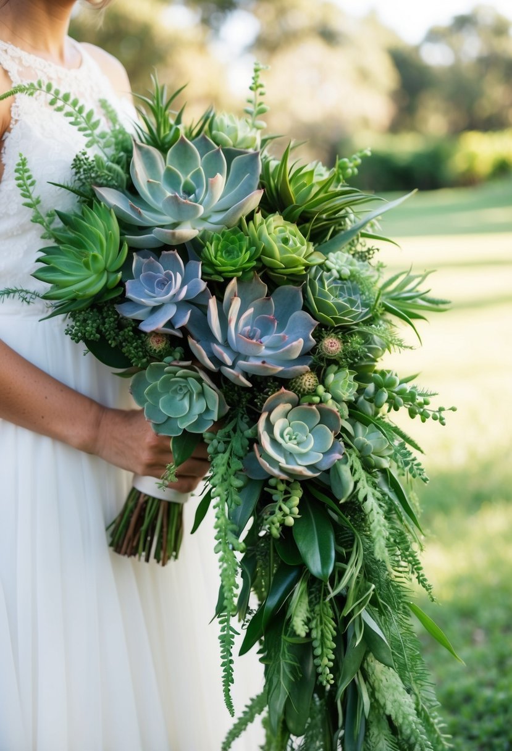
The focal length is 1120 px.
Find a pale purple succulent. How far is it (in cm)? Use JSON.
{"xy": [253, 333], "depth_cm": 104.1}
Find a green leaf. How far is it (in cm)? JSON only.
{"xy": [300, 688], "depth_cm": 107.2}
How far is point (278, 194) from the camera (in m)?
1.131
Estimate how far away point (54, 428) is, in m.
1.191
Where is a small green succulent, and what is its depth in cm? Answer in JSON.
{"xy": [83, 260], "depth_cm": 105.9}
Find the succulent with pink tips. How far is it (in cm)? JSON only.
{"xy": [184, 191], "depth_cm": 108.9}
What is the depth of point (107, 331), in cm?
109.1
